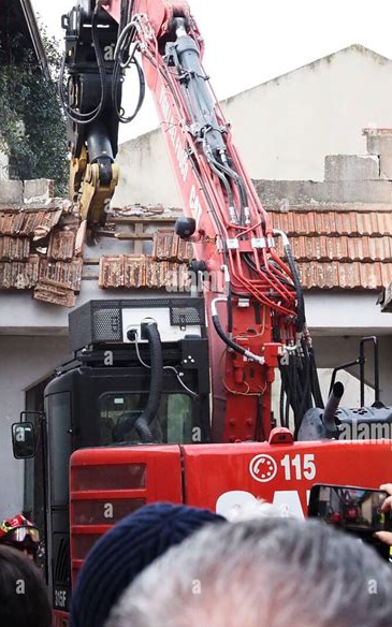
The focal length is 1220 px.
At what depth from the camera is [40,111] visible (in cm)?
2295

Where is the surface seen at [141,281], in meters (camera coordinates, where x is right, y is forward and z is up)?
(-0.67, 14.97, 0.39)

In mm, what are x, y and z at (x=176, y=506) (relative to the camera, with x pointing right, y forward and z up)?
(-33, 2095, -331)

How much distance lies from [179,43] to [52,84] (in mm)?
13478

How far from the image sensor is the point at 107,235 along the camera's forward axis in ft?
50.8

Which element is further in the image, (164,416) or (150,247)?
(150,247)

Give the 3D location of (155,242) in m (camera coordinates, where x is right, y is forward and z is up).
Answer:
(-0.51, 15.27, 0.90)

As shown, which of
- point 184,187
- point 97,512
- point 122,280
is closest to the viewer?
point 97,512

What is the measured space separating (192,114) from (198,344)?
246 centimetres

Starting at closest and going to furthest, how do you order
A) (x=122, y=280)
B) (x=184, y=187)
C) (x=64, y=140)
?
(x=184, y=187)
(x=122, y=280)
(x=64, y=140)

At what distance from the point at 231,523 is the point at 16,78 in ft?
68.2

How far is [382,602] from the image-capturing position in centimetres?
167

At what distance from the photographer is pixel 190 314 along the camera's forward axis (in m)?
8.27

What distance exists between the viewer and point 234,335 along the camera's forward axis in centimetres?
824

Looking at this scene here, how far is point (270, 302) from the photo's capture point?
826cm

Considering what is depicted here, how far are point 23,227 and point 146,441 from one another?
26.6 ft

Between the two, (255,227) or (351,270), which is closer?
(255,227)

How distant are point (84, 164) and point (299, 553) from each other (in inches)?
521

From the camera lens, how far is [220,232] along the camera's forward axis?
8662 mm

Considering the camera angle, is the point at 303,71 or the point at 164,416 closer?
the point at 164,416

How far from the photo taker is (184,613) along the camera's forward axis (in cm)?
163

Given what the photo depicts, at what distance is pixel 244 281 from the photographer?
8.34m

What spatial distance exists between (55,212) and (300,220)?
10.2 ft
